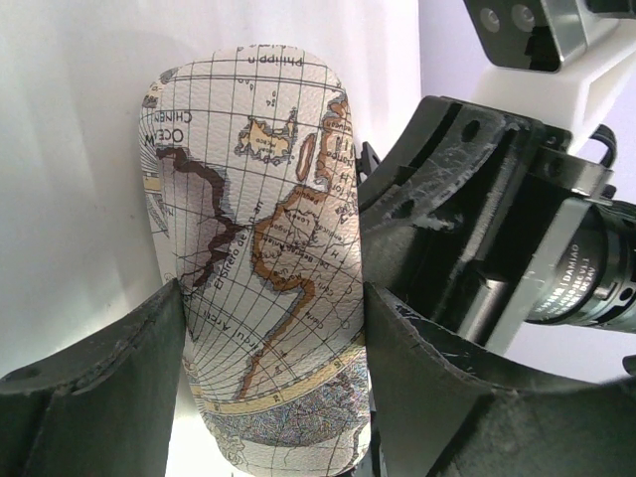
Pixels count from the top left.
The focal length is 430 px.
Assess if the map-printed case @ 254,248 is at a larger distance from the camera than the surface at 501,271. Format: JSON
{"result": false}
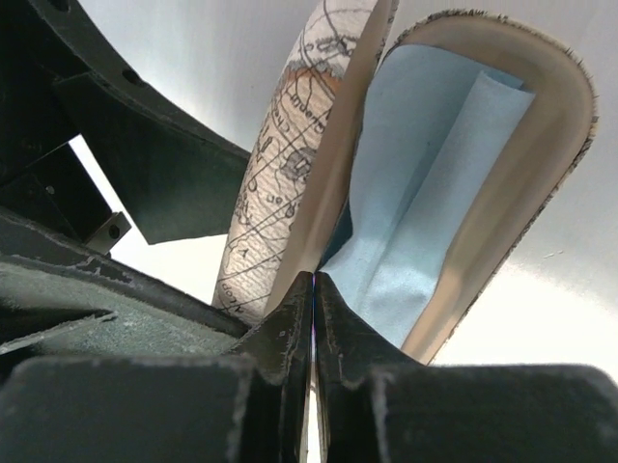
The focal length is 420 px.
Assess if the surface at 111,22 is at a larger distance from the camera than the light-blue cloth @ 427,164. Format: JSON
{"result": true}
